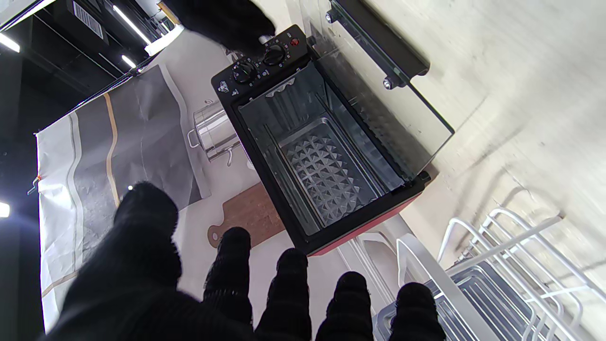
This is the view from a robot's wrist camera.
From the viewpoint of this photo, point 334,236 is 0.31m away.
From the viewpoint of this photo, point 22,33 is 2.89m away.
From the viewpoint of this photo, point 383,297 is 0.56m away.
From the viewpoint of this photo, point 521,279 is 0.25m away.
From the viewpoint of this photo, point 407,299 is 0.11m away.
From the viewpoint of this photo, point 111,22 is 4.02m away.
